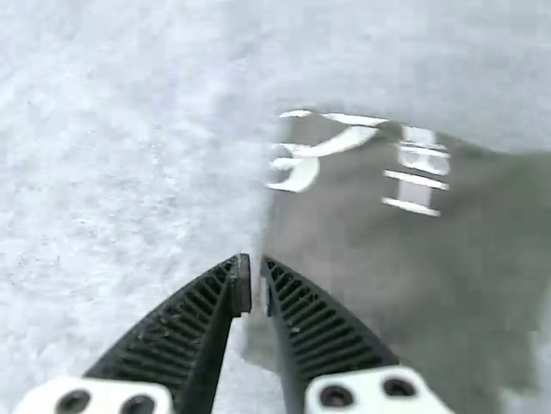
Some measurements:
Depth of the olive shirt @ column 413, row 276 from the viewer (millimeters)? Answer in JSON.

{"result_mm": 188}

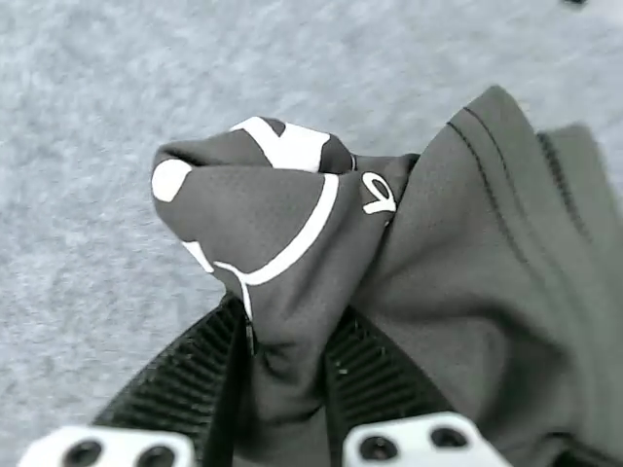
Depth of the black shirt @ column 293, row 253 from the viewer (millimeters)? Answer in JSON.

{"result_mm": 108}

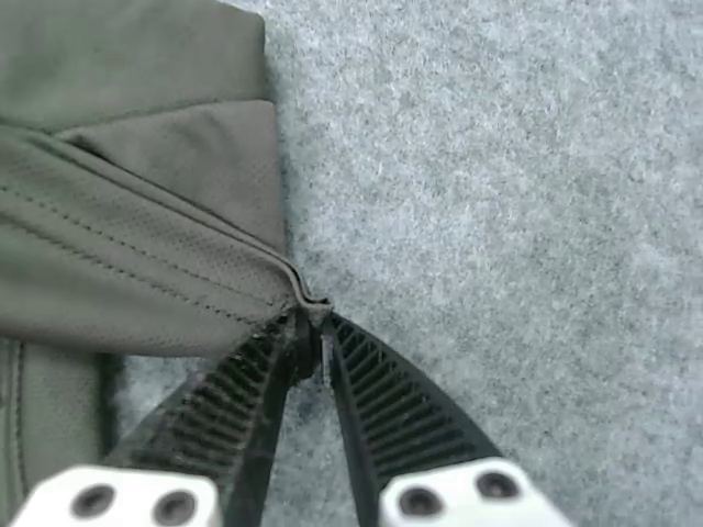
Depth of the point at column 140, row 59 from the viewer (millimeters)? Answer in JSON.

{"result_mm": 162}

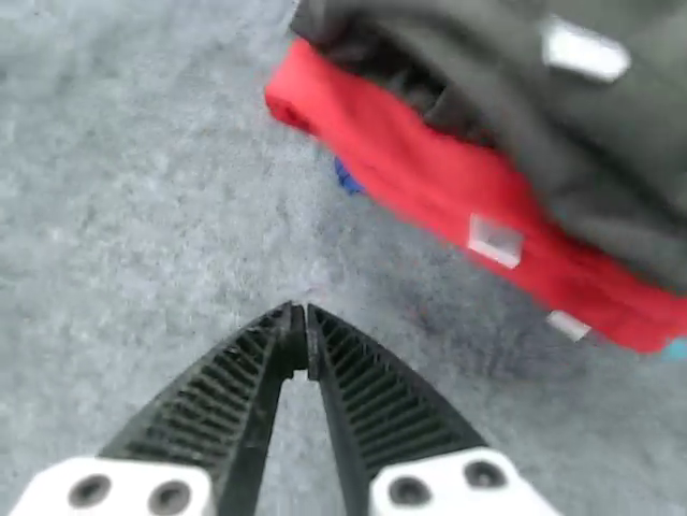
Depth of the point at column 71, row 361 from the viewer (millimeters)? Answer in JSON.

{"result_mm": 196}

